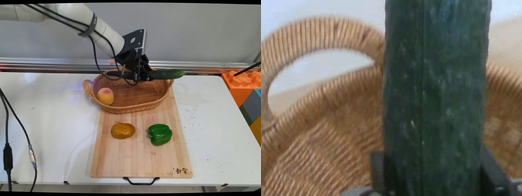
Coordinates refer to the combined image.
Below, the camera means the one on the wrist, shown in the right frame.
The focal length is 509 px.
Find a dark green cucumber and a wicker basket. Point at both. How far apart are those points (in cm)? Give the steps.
Dark green cucumber: pixel (438, 59), depth: about 14.8 cm
Wicker basket: pixel (296, 169), depth: about 35.4 cm
Gap in the image plane: about 8.6 cm
Depth gap = 35.4 - 14.8 = 20.6 cm
Distance = sqrt(gap in the image plane^2 + depth gap^2) = sqrt(8.6^2 + 20.6^2) = 22.3 cm
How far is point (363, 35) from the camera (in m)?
0.298
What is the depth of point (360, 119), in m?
0.349
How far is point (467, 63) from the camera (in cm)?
15.0
